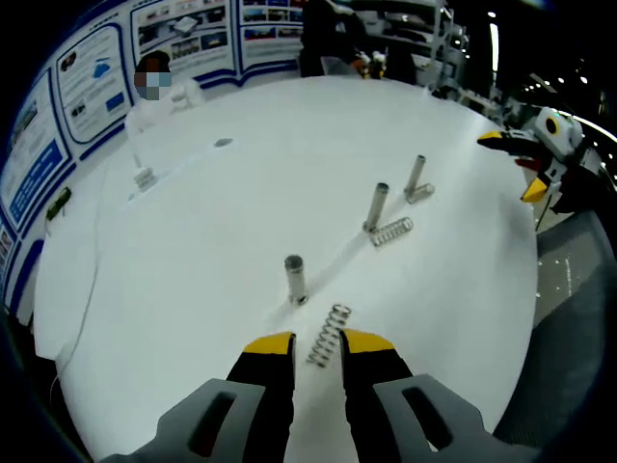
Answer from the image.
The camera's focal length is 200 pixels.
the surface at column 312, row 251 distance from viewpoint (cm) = 19.7
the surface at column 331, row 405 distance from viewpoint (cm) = 11.2
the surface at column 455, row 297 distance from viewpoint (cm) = 16.1
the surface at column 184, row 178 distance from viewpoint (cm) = 28.0
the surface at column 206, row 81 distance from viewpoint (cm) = 131.5
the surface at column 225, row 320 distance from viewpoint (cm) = 15.2
